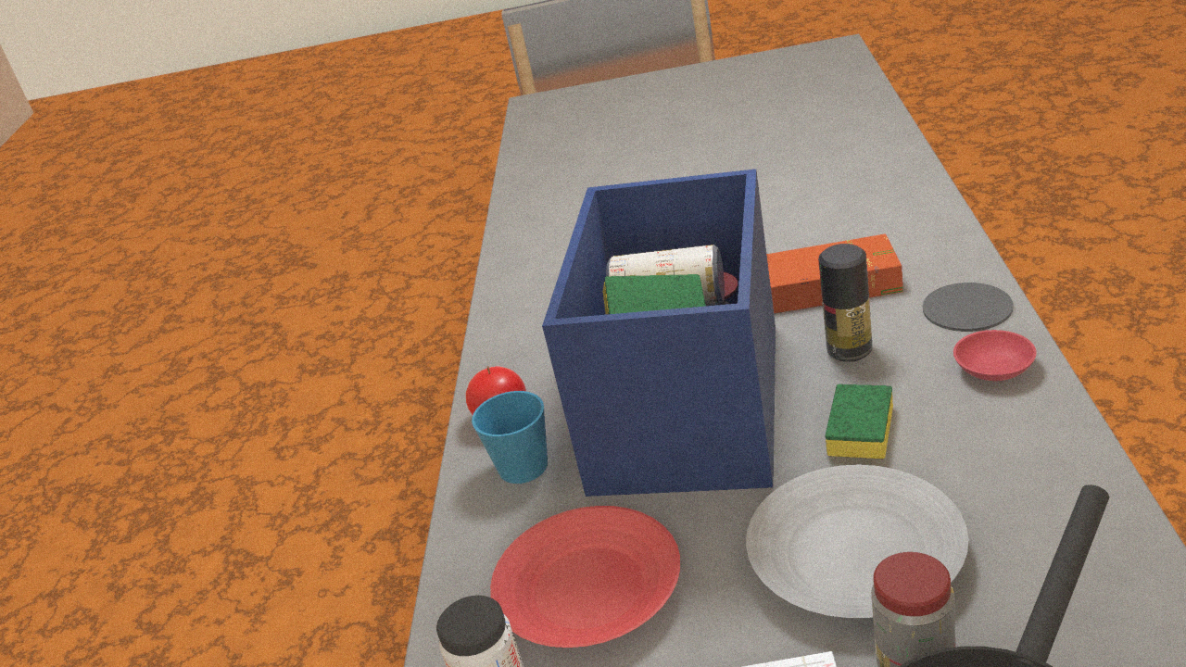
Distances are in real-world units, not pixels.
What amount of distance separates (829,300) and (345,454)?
1.569 m

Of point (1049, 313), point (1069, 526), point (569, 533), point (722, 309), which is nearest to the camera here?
point (1069, 526)

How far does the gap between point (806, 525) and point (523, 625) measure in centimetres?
29.1

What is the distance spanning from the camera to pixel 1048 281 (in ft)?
8.541

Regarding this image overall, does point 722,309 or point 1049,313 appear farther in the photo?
point 1049,313

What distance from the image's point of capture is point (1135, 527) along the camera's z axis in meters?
1.014

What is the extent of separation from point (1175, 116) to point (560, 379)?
2745 millimetres

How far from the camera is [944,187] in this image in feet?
5.309

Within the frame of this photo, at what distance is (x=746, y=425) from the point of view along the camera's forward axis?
1.111m

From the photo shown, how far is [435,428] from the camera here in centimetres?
257.5

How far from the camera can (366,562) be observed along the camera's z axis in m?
2.231

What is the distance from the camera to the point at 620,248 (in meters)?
1.353

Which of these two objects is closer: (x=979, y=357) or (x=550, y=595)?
(x=550, y=595)

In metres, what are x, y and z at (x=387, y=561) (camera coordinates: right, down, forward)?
(-0.409, 0.455, 2.221)

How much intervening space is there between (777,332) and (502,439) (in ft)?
1.312

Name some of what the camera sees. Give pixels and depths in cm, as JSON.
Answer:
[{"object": "plate", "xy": [849, 534], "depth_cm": 106.9}, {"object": "jar", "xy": [912, 608], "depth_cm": 86.0}]

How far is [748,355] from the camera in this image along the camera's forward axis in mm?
1064

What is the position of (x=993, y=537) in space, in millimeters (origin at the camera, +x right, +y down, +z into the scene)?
(373, 190, 1037)
